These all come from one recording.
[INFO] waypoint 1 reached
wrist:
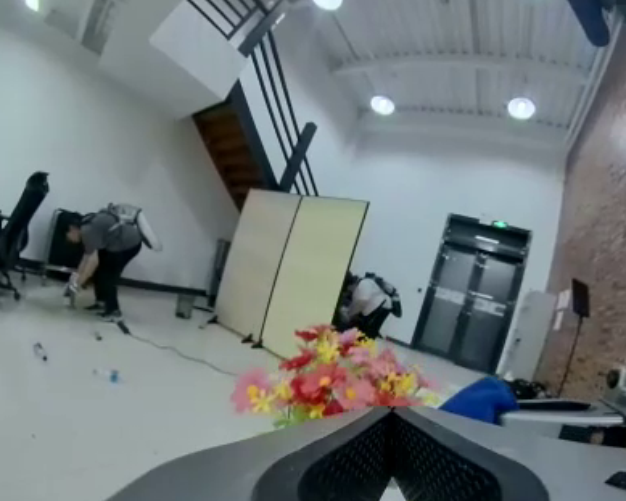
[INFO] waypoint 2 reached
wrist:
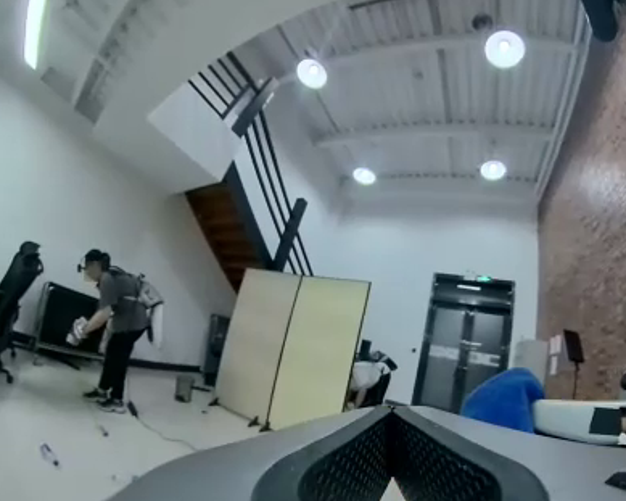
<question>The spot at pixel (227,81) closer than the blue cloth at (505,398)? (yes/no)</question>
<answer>No</answer>
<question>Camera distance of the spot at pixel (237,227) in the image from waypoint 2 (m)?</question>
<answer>3.85 m</answer>
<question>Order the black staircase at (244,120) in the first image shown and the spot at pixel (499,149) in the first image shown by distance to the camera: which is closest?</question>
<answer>The black staircase at (244,120) in the first image shown</answer>
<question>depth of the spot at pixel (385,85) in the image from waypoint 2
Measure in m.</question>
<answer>4.47 m</answer>
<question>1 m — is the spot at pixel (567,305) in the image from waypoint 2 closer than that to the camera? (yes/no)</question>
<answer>No</answer>
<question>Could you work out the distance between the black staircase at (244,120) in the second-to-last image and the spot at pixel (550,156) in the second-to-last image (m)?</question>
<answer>6.20 m</answer>
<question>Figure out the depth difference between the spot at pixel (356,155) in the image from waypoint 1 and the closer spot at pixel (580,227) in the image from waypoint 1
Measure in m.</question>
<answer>4.29 m</answer>
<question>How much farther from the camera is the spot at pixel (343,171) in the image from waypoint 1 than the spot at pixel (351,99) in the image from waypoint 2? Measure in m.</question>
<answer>1.42 m</answer>
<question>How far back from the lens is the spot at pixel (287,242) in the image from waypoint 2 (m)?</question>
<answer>4.05 m</answer>
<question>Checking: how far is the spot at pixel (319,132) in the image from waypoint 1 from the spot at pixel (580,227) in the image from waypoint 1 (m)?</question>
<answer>5.51 m</answer>
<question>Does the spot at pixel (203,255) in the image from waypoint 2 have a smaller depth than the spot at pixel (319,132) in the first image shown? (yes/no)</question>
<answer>Yes</answer>
